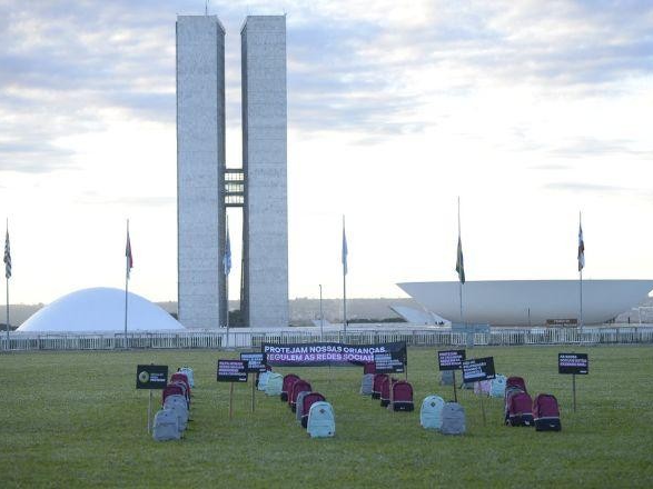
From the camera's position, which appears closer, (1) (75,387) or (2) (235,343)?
(1) (75,387)

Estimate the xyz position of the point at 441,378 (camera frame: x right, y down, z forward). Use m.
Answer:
(3.28, 3.84, 36.76)

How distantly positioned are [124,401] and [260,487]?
583 inches

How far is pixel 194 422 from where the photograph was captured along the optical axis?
1029 inches

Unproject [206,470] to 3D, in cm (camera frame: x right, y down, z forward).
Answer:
(-176, 332, 1886)

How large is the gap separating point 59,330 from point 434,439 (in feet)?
188

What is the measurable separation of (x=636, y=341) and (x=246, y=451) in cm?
4743

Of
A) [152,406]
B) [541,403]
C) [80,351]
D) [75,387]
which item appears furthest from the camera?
[80,351]

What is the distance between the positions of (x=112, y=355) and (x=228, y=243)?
10.4 meters

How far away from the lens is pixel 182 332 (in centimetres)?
6975

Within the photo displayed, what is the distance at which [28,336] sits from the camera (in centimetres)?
6962

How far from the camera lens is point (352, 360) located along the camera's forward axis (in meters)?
42.7

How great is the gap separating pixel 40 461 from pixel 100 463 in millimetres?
1077

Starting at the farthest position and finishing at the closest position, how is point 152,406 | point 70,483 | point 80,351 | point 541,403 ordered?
point 80,351 > point 152,406 > point 541,403 > point 70,483

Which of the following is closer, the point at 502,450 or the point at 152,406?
the point at 502,450

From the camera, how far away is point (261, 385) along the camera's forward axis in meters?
35.5

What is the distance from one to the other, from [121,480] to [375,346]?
23.3 metres

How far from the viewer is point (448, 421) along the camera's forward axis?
2334 centimetres

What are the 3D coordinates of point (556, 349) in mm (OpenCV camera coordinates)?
(10600, 4840, 59080)

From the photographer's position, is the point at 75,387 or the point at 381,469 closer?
the point at 381,469

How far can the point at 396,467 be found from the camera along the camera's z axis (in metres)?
19.1

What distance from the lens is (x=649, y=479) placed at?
1756 centimetres

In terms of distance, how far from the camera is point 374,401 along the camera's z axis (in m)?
31.2
